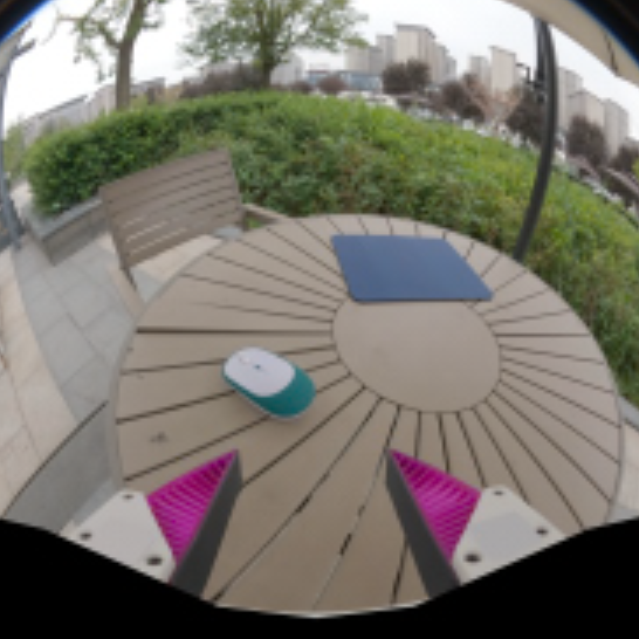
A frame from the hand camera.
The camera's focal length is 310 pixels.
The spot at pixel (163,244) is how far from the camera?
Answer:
858 mm.
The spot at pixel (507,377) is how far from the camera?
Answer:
339 mm.
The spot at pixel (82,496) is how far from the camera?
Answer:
732 mm.
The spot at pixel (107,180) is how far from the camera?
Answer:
2268 mm.
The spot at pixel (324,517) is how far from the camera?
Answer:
217 mm.
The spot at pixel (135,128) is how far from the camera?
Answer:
2205 mm.
